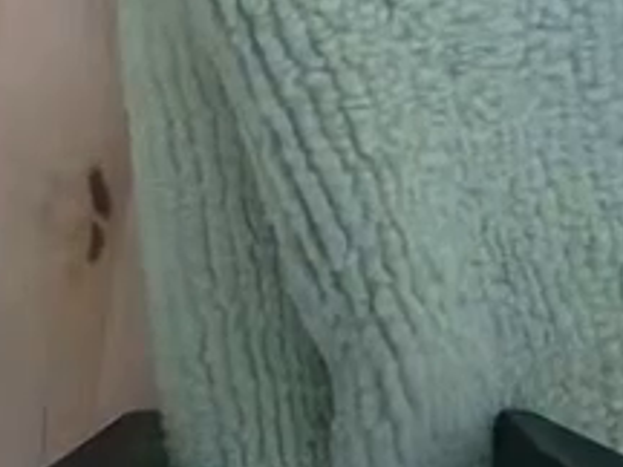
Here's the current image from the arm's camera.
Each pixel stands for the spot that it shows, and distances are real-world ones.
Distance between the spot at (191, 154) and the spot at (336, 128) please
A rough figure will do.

approx. 16 millimeters

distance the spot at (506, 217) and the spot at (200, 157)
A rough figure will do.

approx. 36 millimeters

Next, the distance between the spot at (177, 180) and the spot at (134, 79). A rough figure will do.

approx. 12 millimeters

